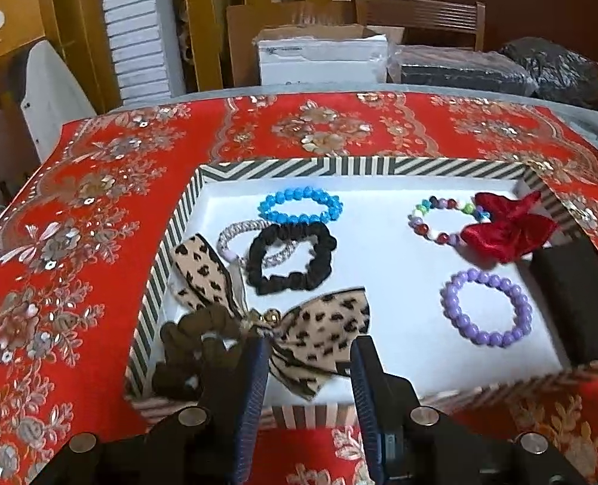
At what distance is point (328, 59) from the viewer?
2.160 ft

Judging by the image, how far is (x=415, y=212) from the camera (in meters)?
0.31

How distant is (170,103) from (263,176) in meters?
0.33

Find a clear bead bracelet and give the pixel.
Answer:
(239,234)

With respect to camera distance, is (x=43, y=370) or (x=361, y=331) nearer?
(x=361, y=331)

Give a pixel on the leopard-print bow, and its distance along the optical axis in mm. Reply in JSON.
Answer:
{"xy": [322, 330], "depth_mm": 199}

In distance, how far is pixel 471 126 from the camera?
0.48m

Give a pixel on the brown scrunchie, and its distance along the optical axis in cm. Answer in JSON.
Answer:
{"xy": [191, 348], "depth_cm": 18.2}

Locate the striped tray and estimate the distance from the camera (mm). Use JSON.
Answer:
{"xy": [287, 167], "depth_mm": 331}

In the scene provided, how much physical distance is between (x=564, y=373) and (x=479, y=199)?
0.664 feet

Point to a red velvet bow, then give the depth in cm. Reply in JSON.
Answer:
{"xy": [511, 228], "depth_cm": 27.0}

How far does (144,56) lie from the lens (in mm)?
990

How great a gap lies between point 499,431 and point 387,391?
0.14 metres

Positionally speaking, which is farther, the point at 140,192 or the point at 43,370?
the point at 140,192

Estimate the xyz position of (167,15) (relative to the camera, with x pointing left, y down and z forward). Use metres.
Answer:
(0.430, -0.739, 0.973)

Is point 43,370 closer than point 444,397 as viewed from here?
No

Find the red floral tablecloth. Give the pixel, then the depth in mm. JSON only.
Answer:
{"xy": [30, 234], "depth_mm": 334}

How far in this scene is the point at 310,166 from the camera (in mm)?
330

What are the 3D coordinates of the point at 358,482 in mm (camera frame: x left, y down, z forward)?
(-30, 124, 159)

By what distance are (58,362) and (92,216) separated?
18.1cm

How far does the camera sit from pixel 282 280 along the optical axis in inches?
10.01

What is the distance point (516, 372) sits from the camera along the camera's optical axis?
195 millimetres

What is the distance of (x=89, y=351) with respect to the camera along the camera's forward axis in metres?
0.23
